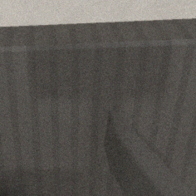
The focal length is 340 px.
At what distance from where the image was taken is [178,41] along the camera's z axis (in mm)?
170

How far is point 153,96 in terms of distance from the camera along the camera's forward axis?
7.27 inches

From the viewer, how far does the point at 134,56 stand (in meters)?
0.170

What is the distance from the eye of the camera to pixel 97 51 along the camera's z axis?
0.165 metres

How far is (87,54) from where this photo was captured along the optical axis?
0.543ft

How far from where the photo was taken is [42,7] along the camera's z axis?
108.7cm

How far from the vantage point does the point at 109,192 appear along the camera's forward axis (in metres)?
0.221
